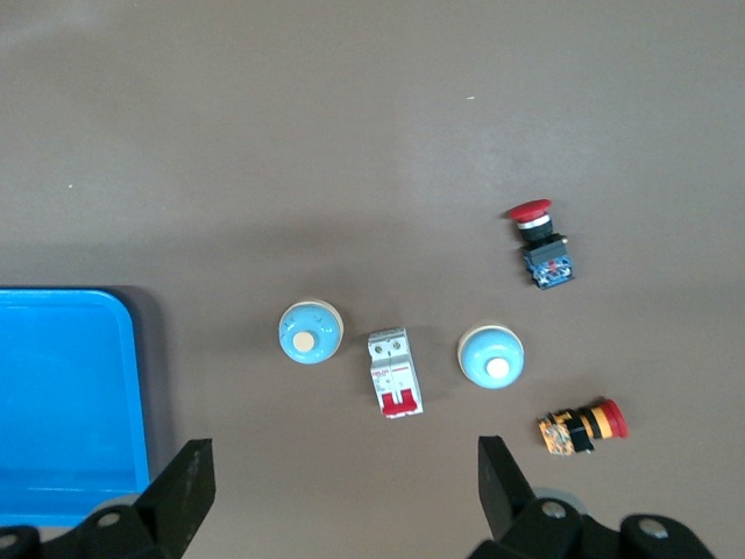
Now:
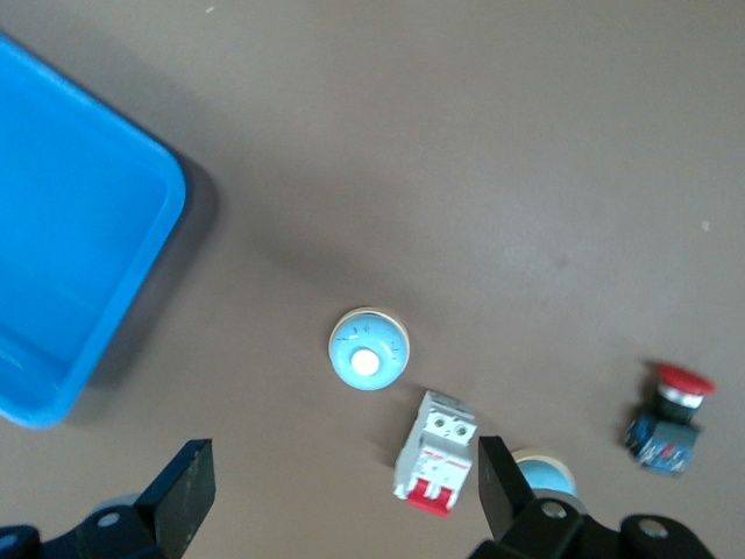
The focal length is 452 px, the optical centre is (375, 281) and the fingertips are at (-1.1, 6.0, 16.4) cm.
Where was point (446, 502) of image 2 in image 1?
[412, 399]
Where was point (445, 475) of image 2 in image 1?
[398, 381]
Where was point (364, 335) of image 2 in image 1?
[293, 324]
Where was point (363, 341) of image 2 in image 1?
[295, 328]
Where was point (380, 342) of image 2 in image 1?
[306, 321]
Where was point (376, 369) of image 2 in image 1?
[314, 341]
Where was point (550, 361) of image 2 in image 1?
[438, 259]
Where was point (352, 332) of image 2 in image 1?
[285, 327]
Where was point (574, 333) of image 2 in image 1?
[440, 228]
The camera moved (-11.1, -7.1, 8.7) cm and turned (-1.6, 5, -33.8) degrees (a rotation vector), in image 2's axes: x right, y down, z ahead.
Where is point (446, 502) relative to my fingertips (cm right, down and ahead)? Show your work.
Match in image 1: (412, 399)
Lens distortion: small
Corrected for the turn = (412, 399) rotated by (1.6, -5, 33.8) degrees = (307, 376)
Parallax in x = 307 - 446 = -139 px
Pixels from centre = 307 - 375 = -68 px
Depth = (focal length * move right - pixels from centre * move ahead) / parallax = (452 * (-11.1) - (-68) * 8.7) / (-139) = (-5017.2 - (-591.6)) / (-139) = -4425.6 / (-139) = 31.8 cm
Right of the camera = (x - centre x) * depth / focal length = (446 - 375) * 31.8 / 452 = 5.0 cm
Down from the camera = (y - centre y) * depth / focal length = (502 - 281) * 31.8 / 452 = 15.5 cm
Offset = (right, down, depth) - fingertips = (5.0, 15.5, 31.8) - (-1.1, 6.0, 16.4) = (6.1, 9.5, 15.4) cm
Would the fingertips close on that exact spot? no
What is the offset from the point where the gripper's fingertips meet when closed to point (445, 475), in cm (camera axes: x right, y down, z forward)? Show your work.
Match in image 1: (398, 381)
Lens distortion: small
Corrected for the turn = (398, 381) rotated by (1.6, -5, 33.8) degrees = (305, 354)
Parallax in x = 305 - 445 = -140 px
Pixels from centre = 305 - 375 = -70 px
Depth = (focal length * move right - pixels from centre * move ahead) / parallax = (452 * (-11.1) - (-70) * 8.7) / (-140) = (-5017.2 - (-609)) / (-140) = -4408.2 / (-140) = 31.5 cm
Right of the camera = (x - centre x) * depth / focal length = (445 - 375) * 31.5 / 452 = 4.9 cm
Down from the camera = (y - centre y) * depth / focal length = (475 - 281) * 31.5 / 452 = 13.5 cm
Offset = (right, down, depth) - fingertips = (4.9, 13.5, 31.5) - (-1.1, 6.0, 16.4) = (6.0, 7.5, 15.1) cm
Would the fingertips close on that exact spot? no
